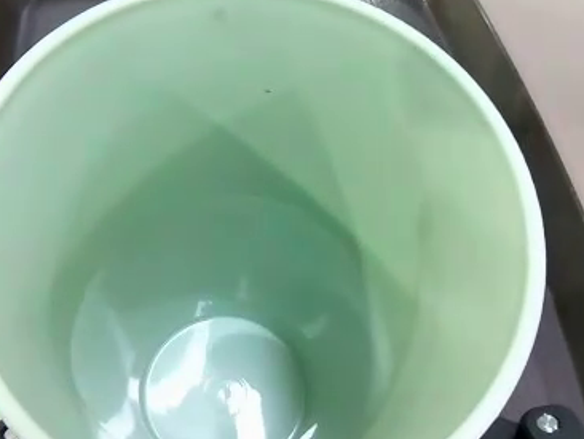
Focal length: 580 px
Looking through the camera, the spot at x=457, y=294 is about 110 mm away.
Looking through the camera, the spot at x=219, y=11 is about 107 mm away.
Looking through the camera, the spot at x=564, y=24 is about 382 mm away.
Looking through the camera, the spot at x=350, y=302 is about 153 mm away.
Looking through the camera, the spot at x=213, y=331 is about 180 mm away.
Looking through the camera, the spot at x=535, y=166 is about 283 mm away.
